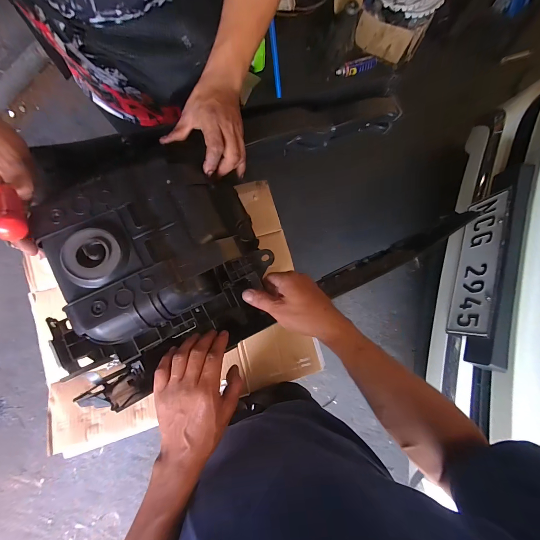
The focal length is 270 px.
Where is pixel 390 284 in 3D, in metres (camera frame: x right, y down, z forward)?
(0.552, 0.067, 1.255)

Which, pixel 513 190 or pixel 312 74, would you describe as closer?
pixel 513 190

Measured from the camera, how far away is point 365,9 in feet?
4.158

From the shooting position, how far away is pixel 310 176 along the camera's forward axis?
114.5 centimetres

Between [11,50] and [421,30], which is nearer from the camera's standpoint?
[421,30]

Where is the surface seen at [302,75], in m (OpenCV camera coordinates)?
(0.175, -1.041, 1.466)

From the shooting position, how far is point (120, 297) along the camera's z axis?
32.5cm

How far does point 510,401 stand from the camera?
59.5 cm

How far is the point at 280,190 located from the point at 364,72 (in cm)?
86.9

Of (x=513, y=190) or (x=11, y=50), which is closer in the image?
(x=513, y=190)

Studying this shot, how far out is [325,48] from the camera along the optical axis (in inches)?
54.74

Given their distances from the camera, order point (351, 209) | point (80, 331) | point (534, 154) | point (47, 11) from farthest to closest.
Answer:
point (351, 209), point (534, 154), point (47, 11), point (80, 331)

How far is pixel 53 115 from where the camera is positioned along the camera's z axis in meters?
1.410

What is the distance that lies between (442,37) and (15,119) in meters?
2.371

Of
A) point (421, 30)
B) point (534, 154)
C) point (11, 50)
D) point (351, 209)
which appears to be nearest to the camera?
point (534, 154)

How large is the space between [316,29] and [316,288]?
5.138ft

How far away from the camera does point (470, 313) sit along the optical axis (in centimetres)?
70.4

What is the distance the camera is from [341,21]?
131.4 cm

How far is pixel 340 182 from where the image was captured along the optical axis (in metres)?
1.111

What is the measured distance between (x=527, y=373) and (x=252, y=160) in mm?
1081

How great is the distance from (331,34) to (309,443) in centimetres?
173.1

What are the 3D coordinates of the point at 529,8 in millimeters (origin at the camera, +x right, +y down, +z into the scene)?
(1242, -1251, 1309)

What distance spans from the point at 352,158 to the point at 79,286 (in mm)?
1008
